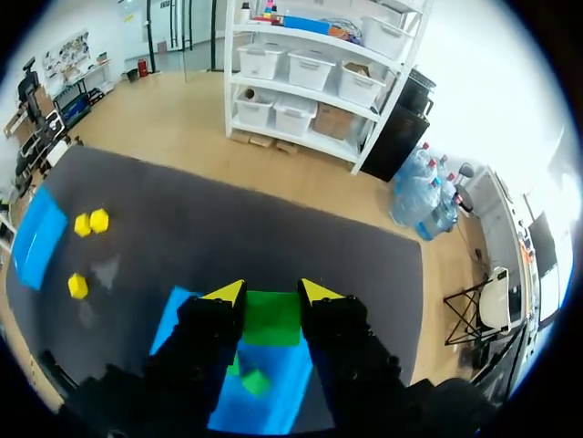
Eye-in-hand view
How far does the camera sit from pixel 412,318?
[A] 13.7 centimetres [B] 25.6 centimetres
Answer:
[B] 25.6 centimetres
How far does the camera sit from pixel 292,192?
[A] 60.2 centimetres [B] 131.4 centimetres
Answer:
[B] 131.4 centimetres
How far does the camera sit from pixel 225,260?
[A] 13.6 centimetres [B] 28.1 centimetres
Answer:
[B] 28.1 centimetres
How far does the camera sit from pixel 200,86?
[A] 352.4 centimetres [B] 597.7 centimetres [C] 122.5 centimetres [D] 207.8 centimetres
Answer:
[D] 207.8 centimetres
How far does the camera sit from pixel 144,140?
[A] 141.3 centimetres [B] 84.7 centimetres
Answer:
[A] 141.3 centimetres
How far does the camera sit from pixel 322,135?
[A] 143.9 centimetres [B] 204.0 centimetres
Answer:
[A] 143.9 centimetres
